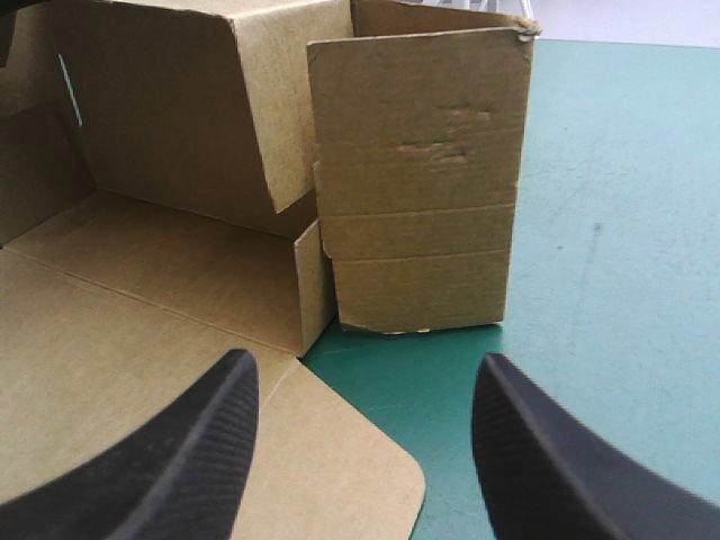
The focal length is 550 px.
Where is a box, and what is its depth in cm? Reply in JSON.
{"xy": [421, 96], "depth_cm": 25.8}
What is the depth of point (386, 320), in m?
0.342
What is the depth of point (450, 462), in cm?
28.2
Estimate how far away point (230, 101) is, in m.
0.361
